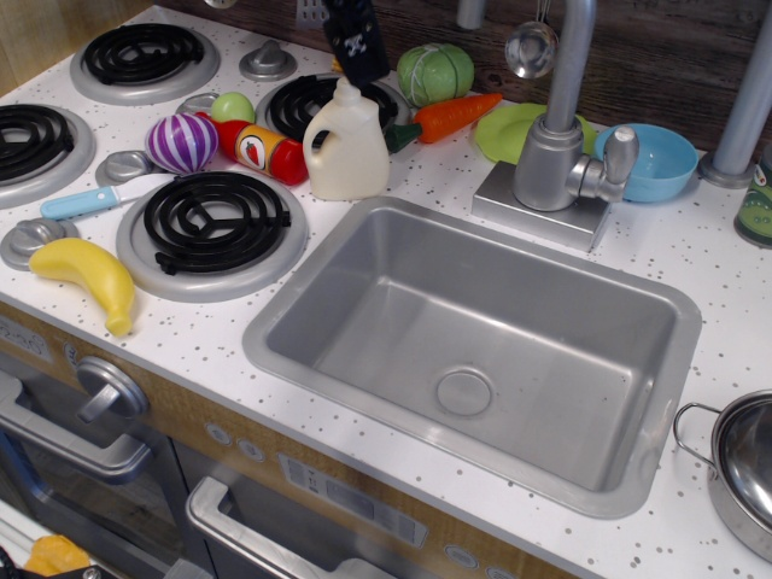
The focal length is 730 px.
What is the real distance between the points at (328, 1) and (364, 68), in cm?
5.4
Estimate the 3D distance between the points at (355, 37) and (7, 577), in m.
0.306
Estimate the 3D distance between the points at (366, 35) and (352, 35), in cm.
1.3
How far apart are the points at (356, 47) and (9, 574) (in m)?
0.305
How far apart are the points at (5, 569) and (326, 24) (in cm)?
30.8
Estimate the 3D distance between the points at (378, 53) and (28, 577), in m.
0.317
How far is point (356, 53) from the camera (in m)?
0.434
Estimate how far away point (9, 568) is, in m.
0.265
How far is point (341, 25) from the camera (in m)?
0.405
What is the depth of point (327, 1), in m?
0.397
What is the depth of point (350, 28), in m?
0.404
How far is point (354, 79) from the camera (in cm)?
44.1
